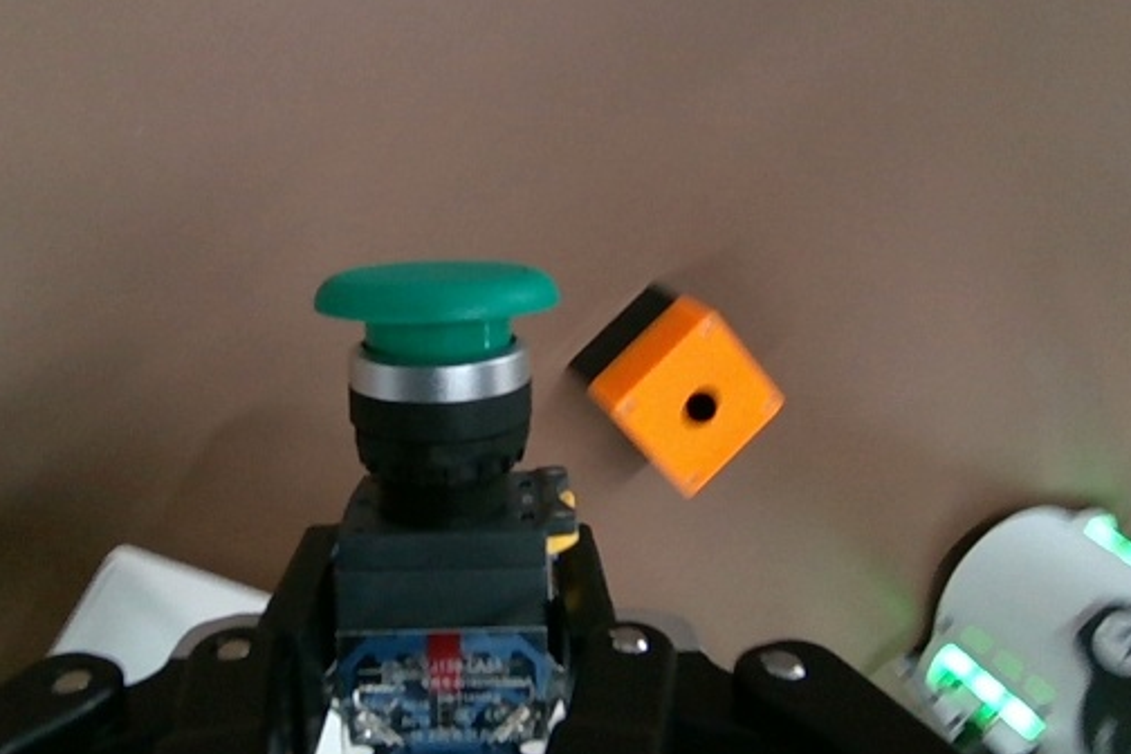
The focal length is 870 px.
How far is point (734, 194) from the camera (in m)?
0.504
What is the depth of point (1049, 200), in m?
0.582
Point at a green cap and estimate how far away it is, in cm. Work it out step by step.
Position in the image: (427, 310)
Edge pixels: (322, 313), (532, 313)
Size in pixels = 532 - 322 = 210 px
Actual size: about 3.4 cm
Depth = focal length * actual size / size in pixels = 870 * 3.4 / 210 = 14.1 cm
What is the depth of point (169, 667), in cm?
12.9
